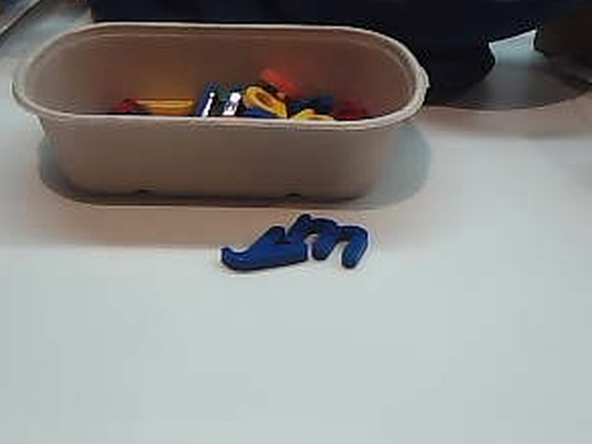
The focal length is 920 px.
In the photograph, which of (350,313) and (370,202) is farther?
(370,202)

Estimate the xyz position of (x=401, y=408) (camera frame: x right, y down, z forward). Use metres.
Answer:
(0.036, 0.063, 0.317)

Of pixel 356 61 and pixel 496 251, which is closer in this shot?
pixel 496 251

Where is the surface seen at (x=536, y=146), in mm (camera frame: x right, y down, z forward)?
(124, -39, 476)

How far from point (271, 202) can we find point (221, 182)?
0.085 ft

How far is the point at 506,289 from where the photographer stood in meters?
0.375

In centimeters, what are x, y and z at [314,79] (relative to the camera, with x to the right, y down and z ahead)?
(1.0, -7.5, 47.9)

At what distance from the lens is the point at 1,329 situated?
1.133 ft

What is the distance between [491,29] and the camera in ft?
1.556

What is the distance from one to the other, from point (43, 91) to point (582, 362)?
26.8 cm

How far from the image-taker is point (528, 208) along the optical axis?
0.427m

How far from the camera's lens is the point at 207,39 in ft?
1.562

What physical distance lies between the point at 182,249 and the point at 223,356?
0.228ft

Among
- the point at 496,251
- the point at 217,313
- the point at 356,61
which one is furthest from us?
the point at 356,61

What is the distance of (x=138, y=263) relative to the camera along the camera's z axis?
382 millimetres

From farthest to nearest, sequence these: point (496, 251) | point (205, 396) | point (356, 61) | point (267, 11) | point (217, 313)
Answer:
point (267, 11), point (356, 61), point (496, 251), point (217, 313), point (205, 396)

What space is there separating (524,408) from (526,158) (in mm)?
179

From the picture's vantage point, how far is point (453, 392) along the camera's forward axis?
1.065 feet

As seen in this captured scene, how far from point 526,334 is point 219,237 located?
13.5cm

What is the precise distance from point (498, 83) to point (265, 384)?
28.6cm

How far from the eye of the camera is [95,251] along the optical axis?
1.279ft

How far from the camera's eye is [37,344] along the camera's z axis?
33.9cm

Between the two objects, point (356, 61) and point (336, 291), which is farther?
point (356, 61)
